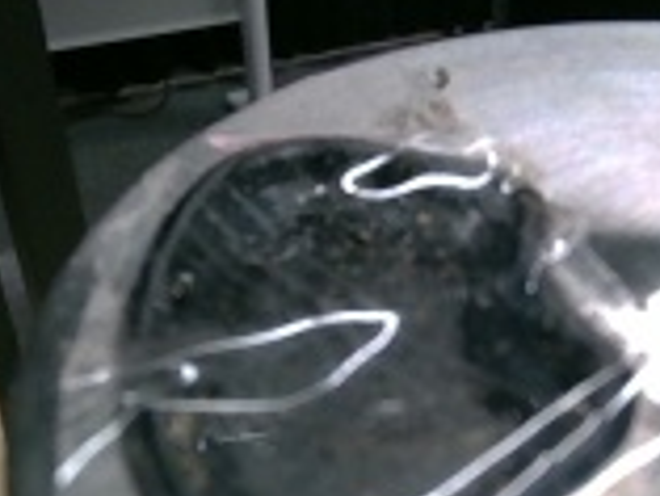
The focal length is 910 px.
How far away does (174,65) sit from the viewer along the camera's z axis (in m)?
2.370

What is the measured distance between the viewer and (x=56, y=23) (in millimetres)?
1871

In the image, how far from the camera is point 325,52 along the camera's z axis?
245.9cm

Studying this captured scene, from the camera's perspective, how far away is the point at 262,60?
2.124 meters

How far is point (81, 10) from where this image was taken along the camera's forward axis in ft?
6.175
